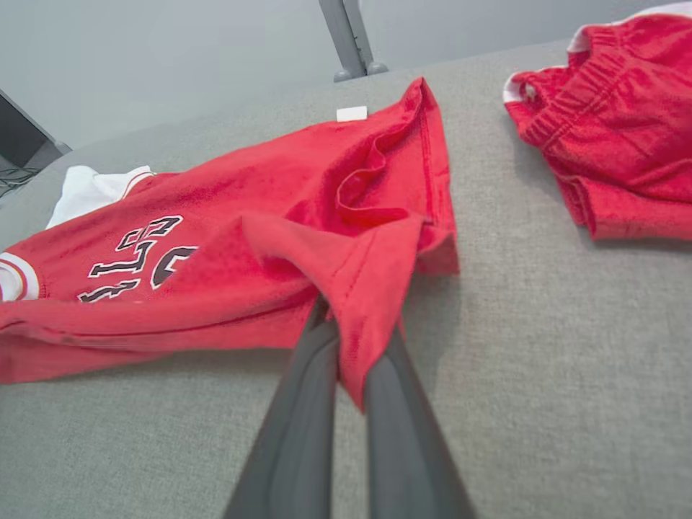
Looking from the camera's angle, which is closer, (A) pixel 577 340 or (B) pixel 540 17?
(A) pixel 577 340

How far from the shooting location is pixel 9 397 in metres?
0.260

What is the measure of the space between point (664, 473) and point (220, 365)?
0.206m

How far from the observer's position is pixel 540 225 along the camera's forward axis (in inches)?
7.25

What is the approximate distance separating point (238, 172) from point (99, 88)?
87.4 cm

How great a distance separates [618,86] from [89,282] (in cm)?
36.4

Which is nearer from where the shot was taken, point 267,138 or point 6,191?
point 267,138

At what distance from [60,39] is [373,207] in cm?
99.9

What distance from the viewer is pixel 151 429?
0.658 feet

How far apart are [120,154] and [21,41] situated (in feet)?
2.288

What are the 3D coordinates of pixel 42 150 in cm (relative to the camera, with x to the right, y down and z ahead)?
(-174.3, -62.8, 200.6)

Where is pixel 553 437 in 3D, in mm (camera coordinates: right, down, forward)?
(81, 70, 134)

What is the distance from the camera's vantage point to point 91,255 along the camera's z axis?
30.8cm

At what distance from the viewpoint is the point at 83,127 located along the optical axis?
1023 millimetres

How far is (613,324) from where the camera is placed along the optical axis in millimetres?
147

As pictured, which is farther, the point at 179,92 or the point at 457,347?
the point at 179,92

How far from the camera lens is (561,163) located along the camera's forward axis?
0.599ft

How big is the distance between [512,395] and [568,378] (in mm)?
24

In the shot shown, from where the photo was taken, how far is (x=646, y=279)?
0.153 m

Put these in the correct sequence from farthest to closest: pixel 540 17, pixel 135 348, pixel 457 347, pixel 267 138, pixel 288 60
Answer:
pixel 288 60 → pixel 540 17 → pixel 267 138 → pixel 135 348 → pixel 457 347

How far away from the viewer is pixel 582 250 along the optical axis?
169 millimetres

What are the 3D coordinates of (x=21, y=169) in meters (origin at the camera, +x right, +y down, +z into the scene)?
(-1.749, -0.483, 1.874)

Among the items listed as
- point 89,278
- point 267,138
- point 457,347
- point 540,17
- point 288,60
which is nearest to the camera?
point 457,347
